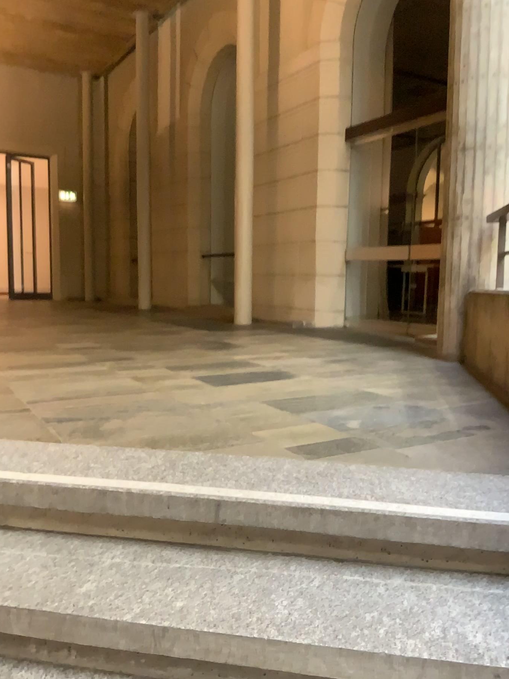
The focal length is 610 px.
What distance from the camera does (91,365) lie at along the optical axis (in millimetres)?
3540

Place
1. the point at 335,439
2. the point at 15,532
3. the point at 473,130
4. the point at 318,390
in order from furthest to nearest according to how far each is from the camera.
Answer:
the point at 473,130, the point at 318,390, the point at 335,439, the point at 15,532

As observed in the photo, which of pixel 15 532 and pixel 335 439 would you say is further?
pixel 335 439

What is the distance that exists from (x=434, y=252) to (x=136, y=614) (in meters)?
3.66

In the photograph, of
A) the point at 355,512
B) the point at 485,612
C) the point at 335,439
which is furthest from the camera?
the point at 335,439

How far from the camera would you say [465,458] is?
1.86m

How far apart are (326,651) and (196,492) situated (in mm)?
521

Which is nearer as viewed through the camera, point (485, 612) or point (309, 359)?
point (485, 612)

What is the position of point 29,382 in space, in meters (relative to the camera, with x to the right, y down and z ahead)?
(-1.11, 0.21, 2.97)

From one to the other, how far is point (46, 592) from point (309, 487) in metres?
0.68

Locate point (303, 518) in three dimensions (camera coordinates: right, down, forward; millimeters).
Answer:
(122, 441, 1501)

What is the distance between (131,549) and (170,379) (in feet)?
5.43

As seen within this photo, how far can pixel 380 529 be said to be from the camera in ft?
4.84

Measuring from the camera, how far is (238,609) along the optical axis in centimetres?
129

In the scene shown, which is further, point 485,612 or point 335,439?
point 335,439

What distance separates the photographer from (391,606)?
1.31 metres

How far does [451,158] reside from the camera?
12.8 ft

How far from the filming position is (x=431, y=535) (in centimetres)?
145

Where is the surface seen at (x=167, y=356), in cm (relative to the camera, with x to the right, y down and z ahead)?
(-57, 11, 396)

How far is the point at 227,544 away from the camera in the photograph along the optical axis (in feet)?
5.17

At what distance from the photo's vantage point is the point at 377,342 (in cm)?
481

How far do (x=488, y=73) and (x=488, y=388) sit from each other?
6.58 ft

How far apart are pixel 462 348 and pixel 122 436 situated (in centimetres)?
241
